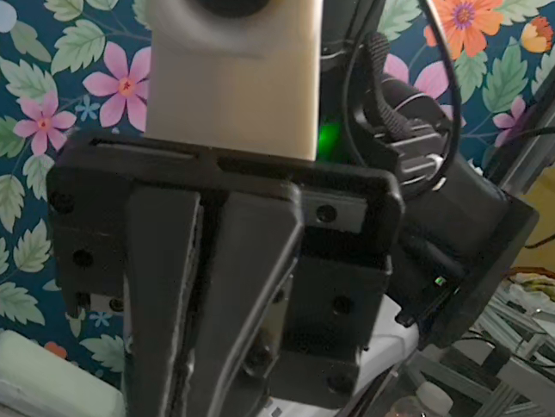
I'd like the distance from the camera to point (527, 35). [mm]
around 737 mm
what is distance of point (433, 146) to the camera
[mm]
around 300 mm
Tell which is farther away: point (30, 160) or point (221, 282).
point (30, 160)
Estimate the true distance between point (527, 35) and point (30, 160). [mm]
around 597 mm
What is the distance between the camera and point (12, 313) in mm?
around 720 mm
what's the real distance point (433, 146) to point (305, 122)
[mm]
around 133 mm
Straight-line distance, point (221, 282) to point (12, 313) in mm?
around 682 mm
